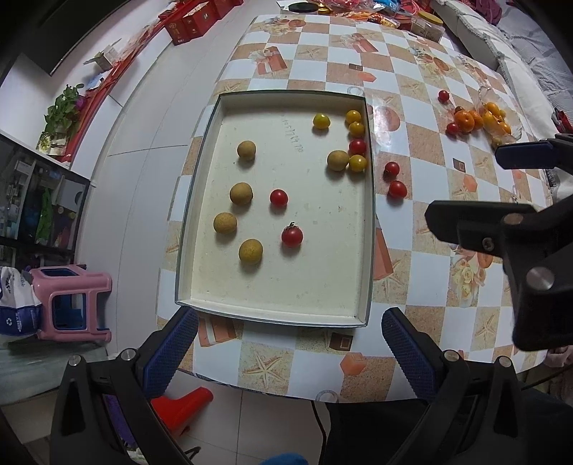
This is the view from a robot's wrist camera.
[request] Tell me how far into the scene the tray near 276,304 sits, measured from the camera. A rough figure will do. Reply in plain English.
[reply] Measured from the camera, the tray near 276,304 is 0.24 m away.
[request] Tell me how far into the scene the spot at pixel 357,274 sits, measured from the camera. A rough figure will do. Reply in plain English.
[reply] Measured from the camera, the spot at pixel 357,274 is 0.24 m away.
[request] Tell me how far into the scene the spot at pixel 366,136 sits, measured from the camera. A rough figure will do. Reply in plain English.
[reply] Measured from the camera, the spot at pixel 366,136 is 0.24 m away.
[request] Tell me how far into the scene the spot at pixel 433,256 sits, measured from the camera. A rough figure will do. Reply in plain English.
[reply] Measured from the camera, the spot at pixel 433,256 is 0.24 m away.
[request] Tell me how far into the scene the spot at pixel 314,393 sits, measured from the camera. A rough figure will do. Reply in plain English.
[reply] Measured from the camera, the spot at pixel 314,393 is 0.22 m away.
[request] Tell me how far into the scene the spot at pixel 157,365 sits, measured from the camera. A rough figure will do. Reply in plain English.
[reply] Measured from the camera, the spot at pixel 157,365 is 0.06 m away.
